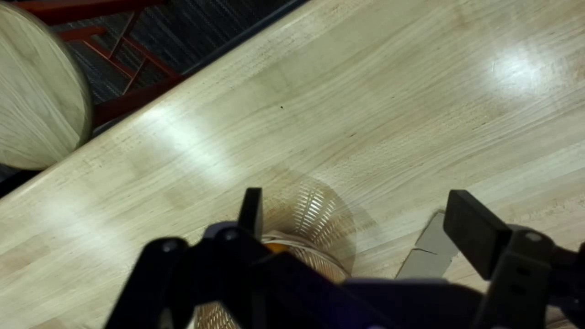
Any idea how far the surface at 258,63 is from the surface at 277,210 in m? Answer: Approximately 0.145 meters.
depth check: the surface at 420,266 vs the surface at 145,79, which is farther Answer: The surface at 145,79 lies farther out.
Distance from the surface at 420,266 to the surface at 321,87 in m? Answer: That's roughly 0.216 meters.
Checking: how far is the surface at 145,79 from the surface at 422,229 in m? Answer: They're about 1.228 meters apart.
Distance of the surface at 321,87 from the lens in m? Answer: The camera is 0.281 meters from the surface at 321,87.
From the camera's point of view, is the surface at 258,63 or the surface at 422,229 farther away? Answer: The surface at 422,229 is the farther one.
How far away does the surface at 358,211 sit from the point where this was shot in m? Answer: Roughly 0.332 meters from the viewpoint.
